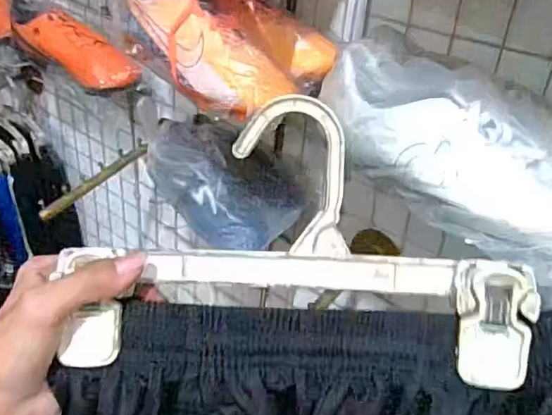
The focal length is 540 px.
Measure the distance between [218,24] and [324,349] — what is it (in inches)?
14.21

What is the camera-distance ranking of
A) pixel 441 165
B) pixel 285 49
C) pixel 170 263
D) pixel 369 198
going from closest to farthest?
pixel 170 263 < pixel 441 165 < pixel 285 49 < pixel 369 198

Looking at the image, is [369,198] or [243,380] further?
[369,198]

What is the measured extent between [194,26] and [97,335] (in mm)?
347

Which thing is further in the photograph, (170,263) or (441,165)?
(441,165)

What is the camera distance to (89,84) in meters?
0.794

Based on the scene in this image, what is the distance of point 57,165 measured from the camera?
3.649ft

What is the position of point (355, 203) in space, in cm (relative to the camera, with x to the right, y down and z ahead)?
(10.2, -0.5, 68.9)

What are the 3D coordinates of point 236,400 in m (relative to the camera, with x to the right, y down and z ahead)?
(-0.021, 0.102, 0.283)

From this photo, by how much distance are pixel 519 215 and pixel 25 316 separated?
0.323 meters

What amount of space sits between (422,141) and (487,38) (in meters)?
0.174

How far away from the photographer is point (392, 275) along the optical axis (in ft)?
0.927

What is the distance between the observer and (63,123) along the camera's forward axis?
111.7 cm

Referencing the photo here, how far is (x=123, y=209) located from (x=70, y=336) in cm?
85.9

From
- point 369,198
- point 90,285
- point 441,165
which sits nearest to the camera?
point 90,285

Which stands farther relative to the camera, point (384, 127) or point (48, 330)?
point (384, 127)

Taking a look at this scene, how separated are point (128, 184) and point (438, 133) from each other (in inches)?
30.57

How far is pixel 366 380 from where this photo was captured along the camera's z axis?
0.908 ft

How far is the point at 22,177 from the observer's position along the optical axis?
106.2 centimetres

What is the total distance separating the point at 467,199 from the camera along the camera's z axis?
1.300ft

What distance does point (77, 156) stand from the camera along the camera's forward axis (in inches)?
44.33

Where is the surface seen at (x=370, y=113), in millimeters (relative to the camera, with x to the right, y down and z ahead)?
(76, -75, 429)

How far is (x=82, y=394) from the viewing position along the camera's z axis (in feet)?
0.922
